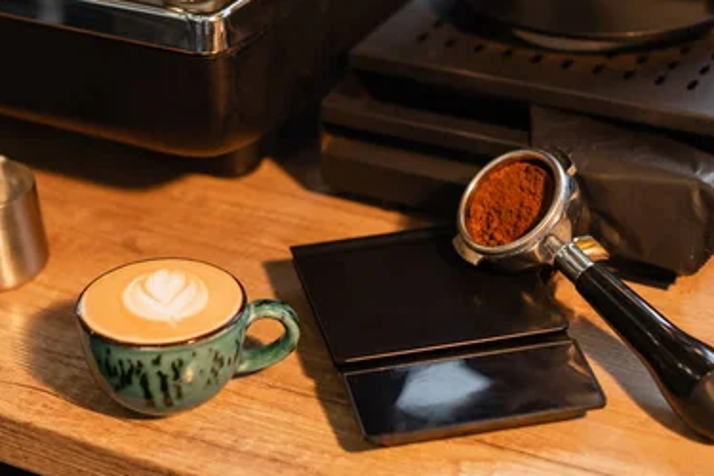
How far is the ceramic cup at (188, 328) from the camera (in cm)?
71.2
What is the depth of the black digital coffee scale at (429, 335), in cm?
75.0
